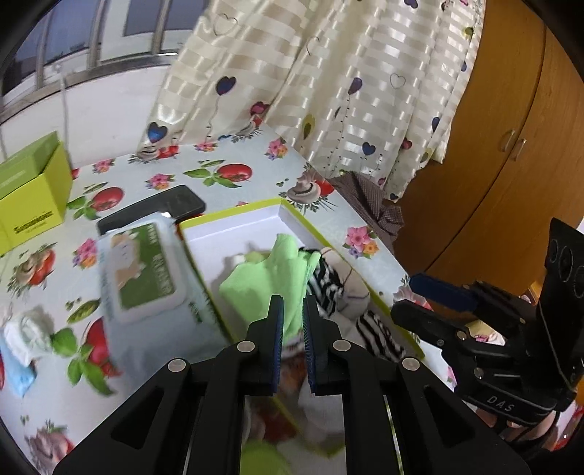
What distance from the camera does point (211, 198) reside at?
0.339 m

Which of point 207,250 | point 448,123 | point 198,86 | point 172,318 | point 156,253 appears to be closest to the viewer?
point 172,318

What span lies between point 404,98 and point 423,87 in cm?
12.5

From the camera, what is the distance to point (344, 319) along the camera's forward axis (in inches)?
8.34

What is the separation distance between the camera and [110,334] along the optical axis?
0.386ft

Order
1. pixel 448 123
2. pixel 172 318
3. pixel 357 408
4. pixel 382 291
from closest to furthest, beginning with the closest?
pixel 357 408 → pixel 172 318 → pixel 382 291 → pixel 448 123

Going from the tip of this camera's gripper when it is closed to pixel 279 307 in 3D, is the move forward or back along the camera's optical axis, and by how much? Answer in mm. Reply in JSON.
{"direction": "back", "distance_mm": 23}

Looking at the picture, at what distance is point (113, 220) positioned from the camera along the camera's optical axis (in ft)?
0.780

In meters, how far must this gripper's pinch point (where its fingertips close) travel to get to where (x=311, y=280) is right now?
0.071

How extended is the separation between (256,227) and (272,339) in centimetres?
24.0

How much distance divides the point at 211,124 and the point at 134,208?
10.55 inches

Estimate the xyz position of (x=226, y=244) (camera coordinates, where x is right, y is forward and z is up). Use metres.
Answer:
(-0.080, 0.277, 0.001)

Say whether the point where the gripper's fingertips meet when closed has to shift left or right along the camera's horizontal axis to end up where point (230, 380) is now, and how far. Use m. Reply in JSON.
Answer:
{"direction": "left", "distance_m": 0.019}

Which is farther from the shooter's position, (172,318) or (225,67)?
(225,67)

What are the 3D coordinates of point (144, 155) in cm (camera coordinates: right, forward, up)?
(-31.5, 38.2, 19.4)

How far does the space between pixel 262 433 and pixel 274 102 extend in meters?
0.570

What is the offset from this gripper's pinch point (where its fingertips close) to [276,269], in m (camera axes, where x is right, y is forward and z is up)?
(-0.012, 0.068, 0.014)

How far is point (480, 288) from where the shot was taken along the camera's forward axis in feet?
0.435

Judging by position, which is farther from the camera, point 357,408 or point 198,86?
point 198,86

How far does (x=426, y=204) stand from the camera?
817 millimetres

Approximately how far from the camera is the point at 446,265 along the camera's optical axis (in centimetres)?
81.0

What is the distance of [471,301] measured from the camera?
0.126 m

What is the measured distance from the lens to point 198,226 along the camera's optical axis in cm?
25.9

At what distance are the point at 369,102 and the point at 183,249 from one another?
0.663 meters

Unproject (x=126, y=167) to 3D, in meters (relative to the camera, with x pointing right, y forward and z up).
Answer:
(-0.332, 0.347, 0.158)

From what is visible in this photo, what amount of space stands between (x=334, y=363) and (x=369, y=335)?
0.127 meters

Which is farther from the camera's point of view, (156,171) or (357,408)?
(156,171)
